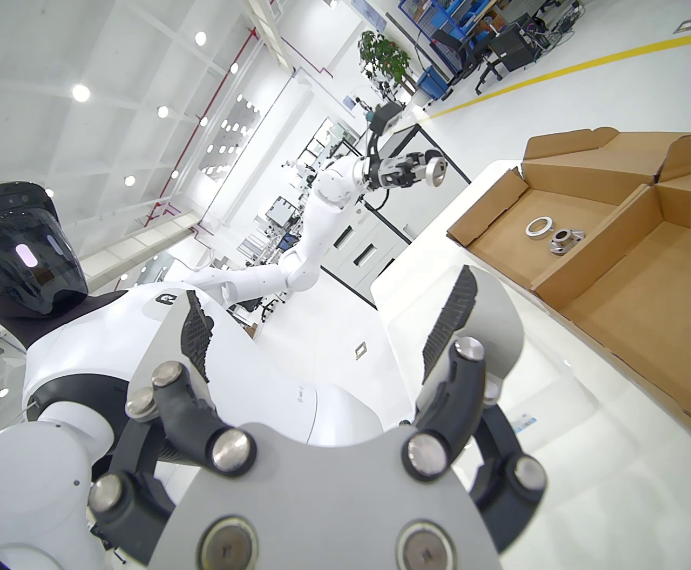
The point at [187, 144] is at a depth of 562.4 centimetres.
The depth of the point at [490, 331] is 7.7 centimetres.
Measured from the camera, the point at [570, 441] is 28.4 centimetres away.
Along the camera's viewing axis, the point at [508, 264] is 52.1 centimetres out.
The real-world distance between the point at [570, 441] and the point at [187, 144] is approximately 710.6 centimetres.
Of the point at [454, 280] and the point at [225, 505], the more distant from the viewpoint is the point at [454, 280].
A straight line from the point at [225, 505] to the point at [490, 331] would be 7.9 centimetres long.
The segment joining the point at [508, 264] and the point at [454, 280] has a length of 13.1 centimetres.
